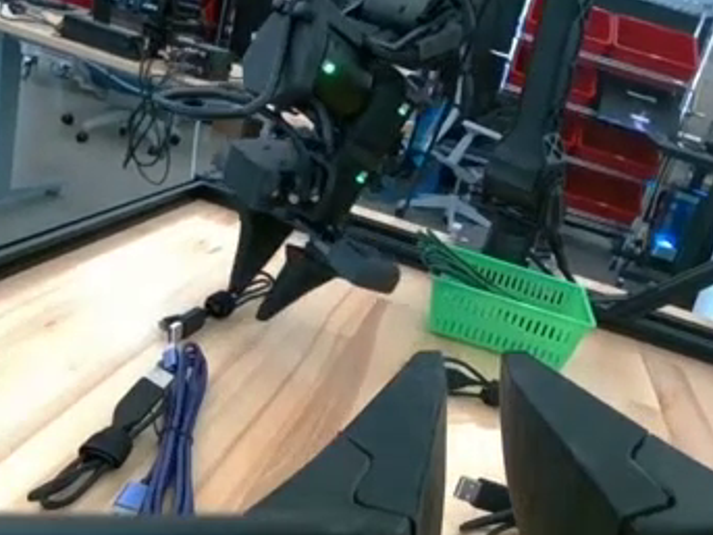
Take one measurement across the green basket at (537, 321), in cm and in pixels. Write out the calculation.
Real size ≈ 14.1 cm
Edge pixels: (433, 286), (588, 333)
Apparent size = √((588 − 433)² + (333 − 286)²) = 162 px
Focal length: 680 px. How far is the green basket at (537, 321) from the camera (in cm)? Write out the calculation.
Distance = focal length × real size ÷ apparent size = 680 × 14.1 ÷ 162 = 59.2 cm
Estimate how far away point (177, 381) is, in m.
0.41
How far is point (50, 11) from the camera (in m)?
2.35
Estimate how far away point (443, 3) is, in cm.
48.5
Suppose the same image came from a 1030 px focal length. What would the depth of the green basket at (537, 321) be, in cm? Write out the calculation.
Distance = focal length × real size ÷ apparent size = 1030 × 14.1 ÷ 162 = 89.6 cm
